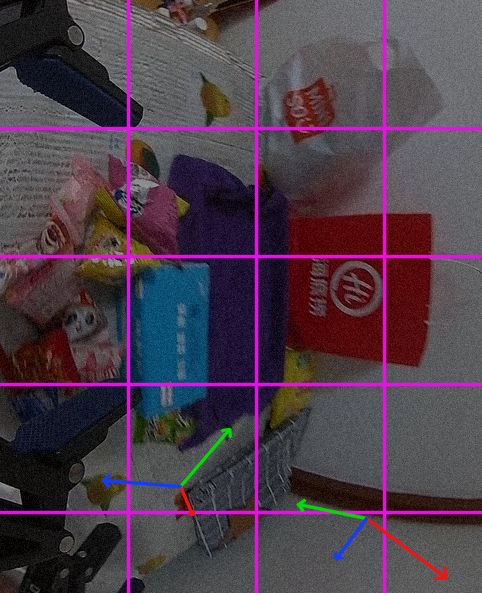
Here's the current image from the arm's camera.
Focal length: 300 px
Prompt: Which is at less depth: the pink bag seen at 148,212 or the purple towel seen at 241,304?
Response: the pink bag

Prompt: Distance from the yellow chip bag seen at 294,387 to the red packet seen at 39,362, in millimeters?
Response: 466 millimetres

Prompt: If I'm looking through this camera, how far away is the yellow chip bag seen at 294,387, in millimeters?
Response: 561 millimetres

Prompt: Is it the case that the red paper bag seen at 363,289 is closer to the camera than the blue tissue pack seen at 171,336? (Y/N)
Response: N

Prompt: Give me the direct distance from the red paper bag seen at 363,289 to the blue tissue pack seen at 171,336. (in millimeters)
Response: 296 millimetres

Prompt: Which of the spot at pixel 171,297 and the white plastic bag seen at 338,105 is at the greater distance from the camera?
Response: the white plastic bag seen at 338,105

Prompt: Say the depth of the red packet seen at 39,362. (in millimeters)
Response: 196 millimetres

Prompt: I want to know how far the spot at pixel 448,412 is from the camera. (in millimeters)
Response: 483 millimetres

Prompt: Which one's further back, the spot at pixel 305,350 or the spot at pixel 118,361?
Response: the spot at pixel 305,350

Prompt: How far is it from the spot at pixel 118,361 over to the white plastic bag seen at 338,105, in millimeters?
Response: 415 millimetres

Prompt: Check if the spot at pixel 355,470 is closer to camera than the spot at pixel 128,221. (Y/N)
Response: N

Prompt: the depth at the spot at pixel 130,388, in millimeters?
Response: 104 millimetres

